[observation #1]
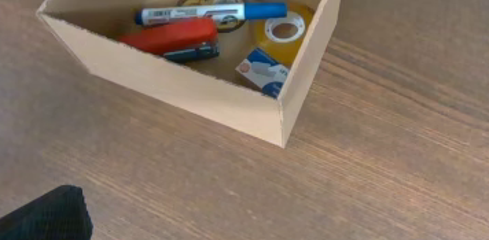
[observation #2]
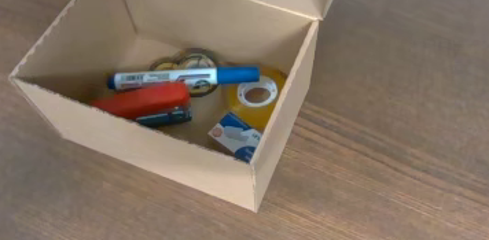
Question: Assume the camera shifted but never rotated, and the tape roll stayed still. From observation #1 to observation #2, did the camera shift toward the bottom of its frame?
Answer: no

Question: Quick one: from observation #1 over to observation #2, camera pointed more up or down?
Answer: up

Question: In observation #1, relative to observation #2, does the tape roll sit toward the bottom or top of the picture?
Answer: top

